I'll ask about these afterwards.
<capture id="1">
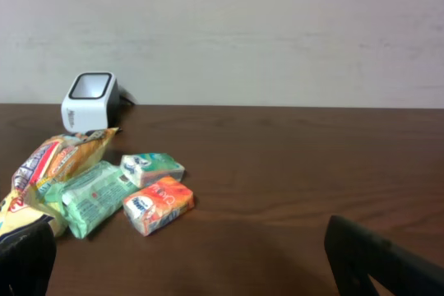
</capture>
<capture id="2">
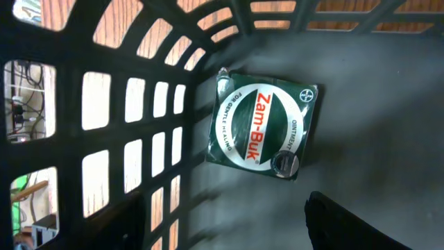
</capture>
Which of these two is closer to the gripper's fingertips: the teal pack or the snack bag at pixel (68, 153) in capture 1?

the teal pack

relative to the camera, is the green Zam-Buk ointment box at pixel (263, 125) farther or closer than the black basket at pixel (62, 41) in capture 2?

farther

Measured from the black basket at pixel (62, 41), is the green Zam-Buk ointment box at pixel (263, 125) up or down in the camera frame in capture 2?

down

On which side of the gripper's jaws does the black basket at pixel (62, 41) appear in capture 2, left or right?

left

